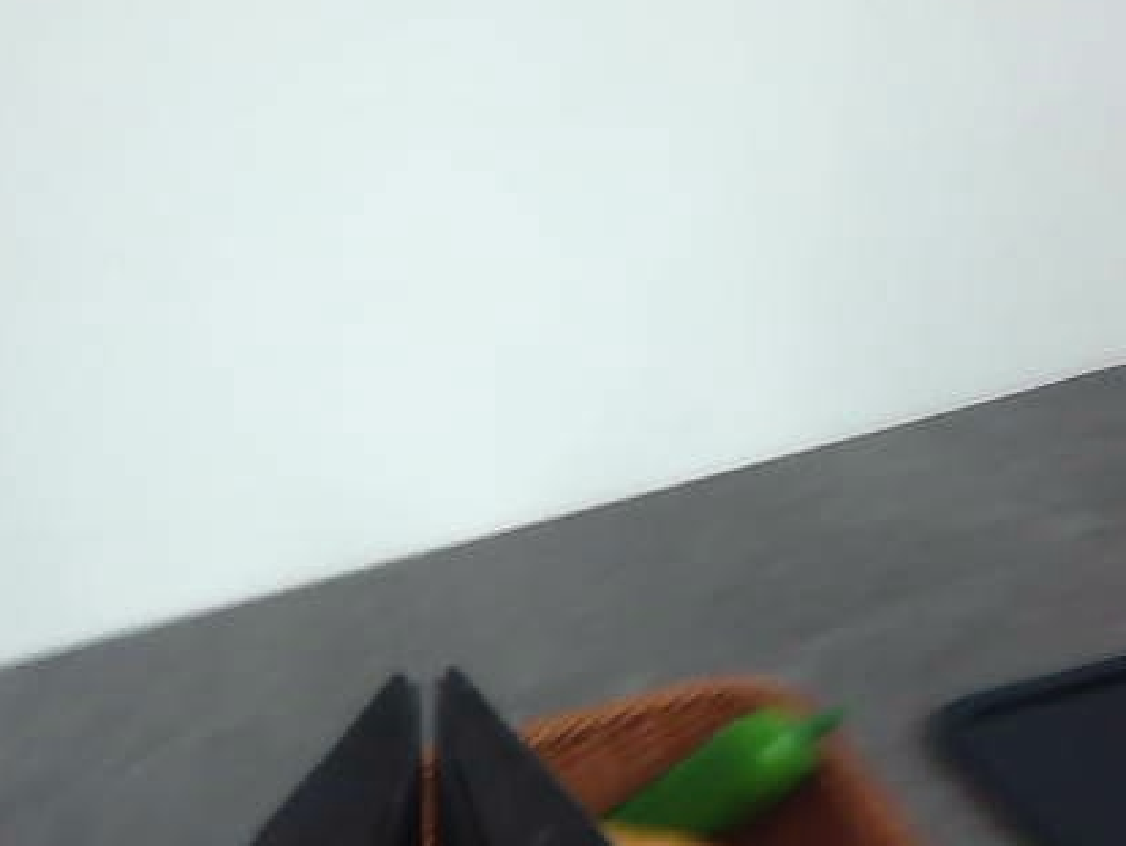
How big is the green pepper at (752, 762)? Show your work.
True span ≈ 7.5 cm
Opposite edges: (658, 826), (830, 711)
Span in pixels = √((830 - 658)² + (826 - 711)²) = 207 px
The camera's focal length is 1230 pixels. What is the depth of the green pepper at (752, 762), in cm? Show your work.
Depth = focal length · true span / span in pixels = 1230 · 7.5 / 207 = 44.6 cm
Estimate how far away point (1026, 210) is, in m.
0.809
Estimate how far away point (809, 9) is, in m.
0.740
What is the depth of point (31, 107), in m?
0.675
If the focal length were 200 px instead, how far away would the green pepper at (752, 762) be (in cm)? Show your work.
Depth = focal length · true span / span in pixels = 200 · 7.5 / 207 = 7.2 cm
